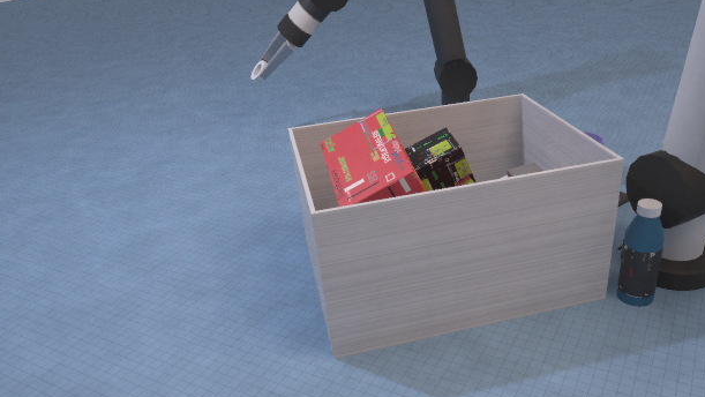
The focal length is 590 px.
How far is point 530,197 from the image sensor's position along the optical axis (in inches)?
28.57

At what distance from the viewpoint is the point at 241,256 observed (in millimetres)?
1037

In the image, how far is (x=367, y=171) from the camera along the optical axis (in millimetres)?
750

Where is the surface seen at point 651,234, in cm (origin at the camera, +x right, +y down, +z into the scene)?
(39.6, 4.8, 75.2)

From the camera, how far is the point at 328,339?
0.815 m

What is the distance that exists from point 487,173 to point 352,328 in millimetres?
426

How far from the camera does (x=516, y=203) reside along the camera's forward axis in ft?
2.380

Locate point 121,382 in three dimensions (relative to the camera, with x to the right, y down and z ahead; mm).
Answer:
(-301, 241, 787)

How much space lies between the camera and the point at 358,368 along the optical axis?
75.7 centimetres

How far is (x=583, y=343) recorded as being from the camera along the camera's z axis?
0.749m

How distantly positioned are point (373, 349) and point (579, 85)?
123.3cm

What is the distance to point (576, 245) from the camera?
0.772 m

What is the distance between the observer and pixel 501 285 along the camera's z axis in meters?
0.778

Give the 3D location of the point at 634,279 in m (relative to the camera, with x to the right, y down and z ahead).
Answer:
(0.390, 0.112, 0.786)

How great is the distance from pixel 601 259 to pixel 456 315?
218 mm

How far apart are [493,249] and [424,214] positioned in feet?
0.377
